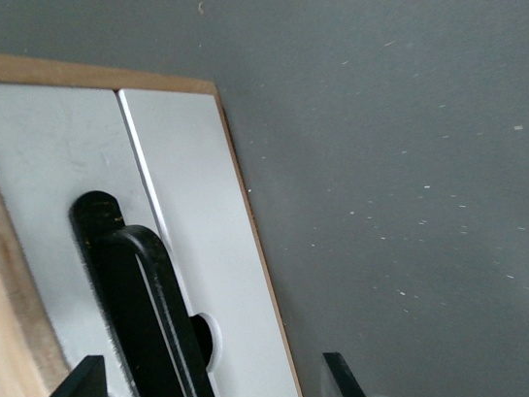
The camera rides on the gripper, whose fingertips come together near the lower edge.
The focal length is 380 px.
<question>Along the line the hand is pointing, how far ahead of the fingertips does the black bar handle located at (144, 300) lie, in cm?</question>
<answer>1.4 cm</answer>
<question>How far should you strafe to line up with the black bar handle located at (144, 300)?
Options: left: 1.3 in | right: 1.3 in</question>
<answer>left: 1.3 in</answer>
